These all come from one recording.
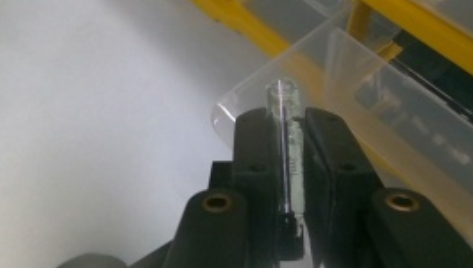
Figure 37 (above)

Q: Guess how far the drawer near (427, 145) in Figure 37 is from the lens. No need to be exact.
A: About 0.20 m.
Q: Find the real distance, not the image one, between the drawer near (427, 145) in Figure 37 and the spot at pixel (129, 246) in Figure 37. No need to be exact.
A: About 0.18 m.
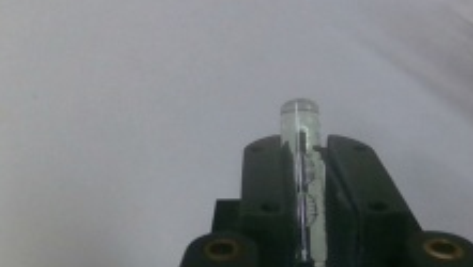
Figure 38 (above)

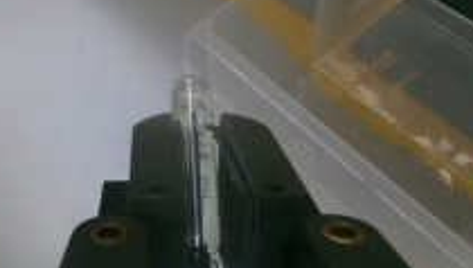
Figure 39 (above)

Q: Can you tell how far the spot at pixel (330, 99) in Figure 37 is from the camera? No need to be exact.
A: About 0.23 m.
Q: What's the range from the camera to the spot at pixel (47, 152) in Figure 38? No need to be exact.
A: About 0.19 m.
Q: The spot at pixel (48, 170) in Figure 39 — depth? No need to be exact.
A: About 0.25 m.
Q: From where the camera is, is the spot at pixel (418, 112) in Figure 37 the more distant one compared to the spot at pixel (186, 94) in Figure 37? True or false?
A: False.
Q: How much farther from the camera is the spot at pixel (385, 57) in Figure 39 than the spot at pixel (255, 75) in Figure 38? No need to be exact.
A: 0.04 m.
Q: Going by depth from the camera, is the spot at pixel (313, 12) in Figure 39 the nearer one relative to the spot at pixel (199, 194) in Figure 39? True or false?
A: False.
